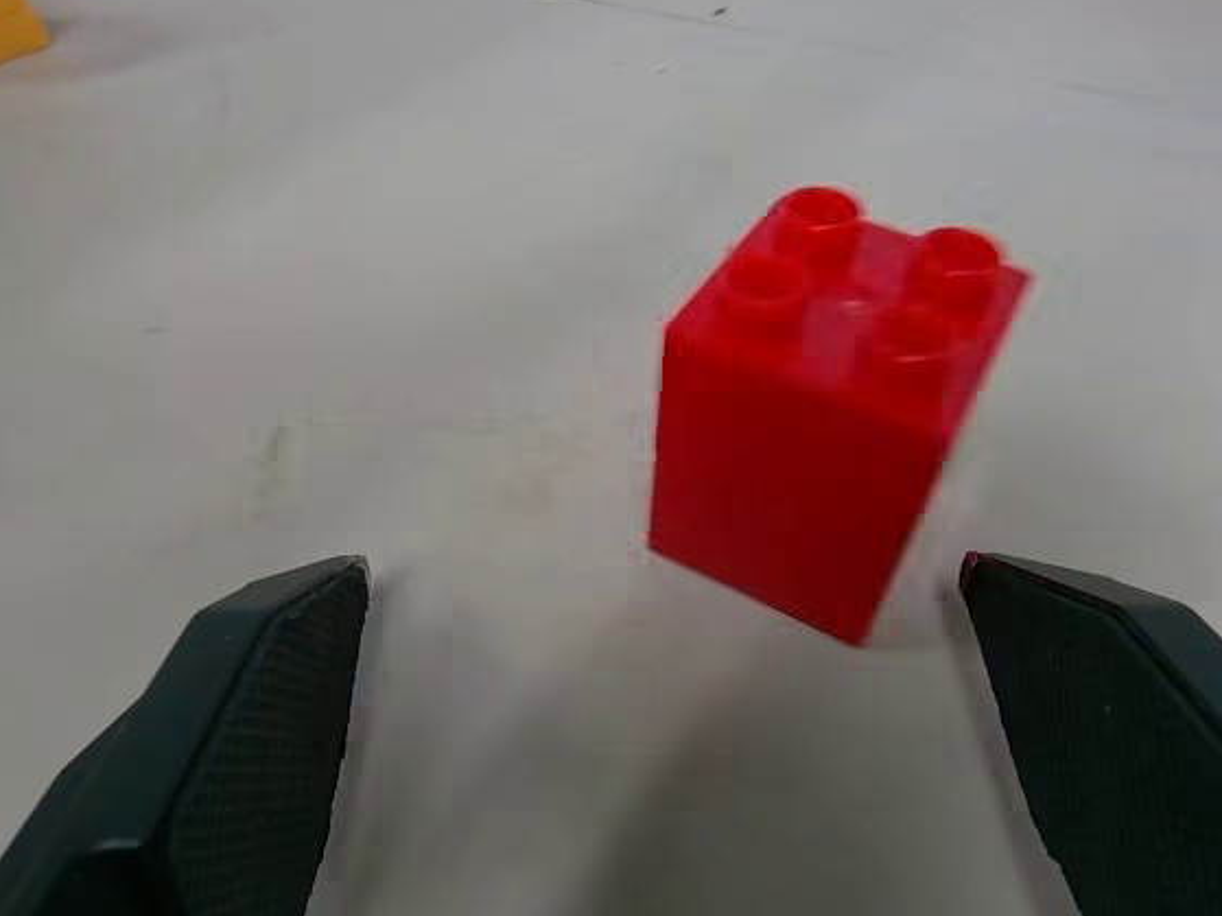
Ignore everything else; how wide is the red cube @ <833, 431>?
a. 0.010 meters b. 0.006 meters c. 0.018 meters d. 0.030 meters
d.

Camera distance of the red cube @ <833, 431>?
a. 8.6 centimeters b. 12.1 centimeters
a.

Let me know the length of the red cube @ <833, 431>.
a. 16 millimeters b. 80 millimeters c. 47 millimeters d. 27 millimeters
c.

